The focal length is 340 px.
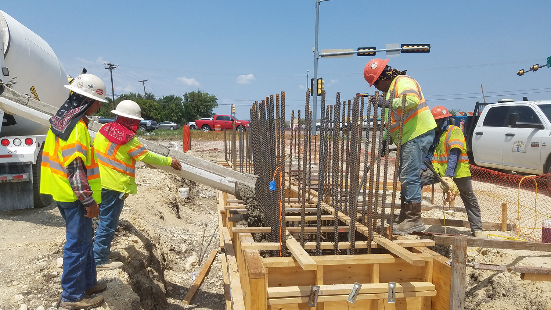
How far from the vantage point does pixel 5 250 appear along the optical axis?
12.9ft

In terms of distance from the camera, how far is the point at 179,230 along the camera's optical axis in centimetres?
682

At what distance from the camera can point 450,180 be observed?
4.32 metres

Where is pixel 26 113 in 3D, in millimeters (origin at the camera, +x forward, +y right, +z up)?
(4805, -3487, 581)

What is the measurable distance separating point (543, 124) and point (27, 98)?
9944mm

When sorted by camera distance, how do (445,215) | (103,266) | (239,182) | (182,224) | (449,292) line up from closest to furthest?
(449,292) → (103,266) → (239,182) → (445,215) → (182,224)

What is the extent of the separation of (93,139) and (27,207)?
1.95 metres

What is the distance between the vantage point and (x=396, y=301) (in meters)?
2.75

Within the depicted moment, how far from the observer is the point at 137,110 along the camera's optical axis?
11.7 feet

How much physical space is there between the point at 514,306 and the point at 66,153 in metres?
4.44

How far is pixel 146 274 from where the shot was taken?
4.29 metres

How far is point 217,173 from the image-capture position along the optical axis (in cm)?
457

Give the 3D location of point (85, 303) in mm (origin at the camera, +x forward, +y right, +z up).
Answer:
(2877, -1595, -1246)

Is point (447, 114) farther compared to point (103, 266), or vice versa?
point (447, 114)

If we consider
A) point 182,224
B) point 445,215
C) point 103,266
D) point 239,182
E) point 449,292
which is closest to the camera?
point 449,292

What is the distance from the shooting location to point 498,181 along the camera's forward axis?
29.1ft

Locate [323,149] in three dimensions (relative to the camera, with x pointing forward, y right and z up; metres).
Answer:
(3.46, 0.49, 0.06)

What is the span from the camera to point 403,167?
3709 mm

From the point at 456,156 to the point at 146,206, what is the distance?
5.46 meters

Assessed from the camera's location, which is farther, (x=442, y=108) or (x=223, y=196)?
(x=223, y=196)

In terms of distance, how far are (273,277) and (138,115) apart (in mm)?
2141

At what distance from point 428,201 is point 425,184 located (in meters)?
2.85
